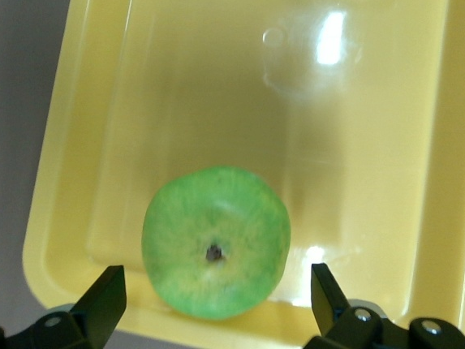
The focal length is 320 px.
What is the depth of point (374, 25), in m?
0.207
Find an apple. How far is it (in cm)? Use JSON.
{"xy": [216, 237], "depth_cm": 13.7}
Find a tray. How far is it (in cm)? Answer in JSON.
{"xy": [333, 77], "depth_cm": 20.7}
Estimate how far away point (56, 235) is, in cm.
19.2
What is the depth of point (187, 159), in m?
0.213
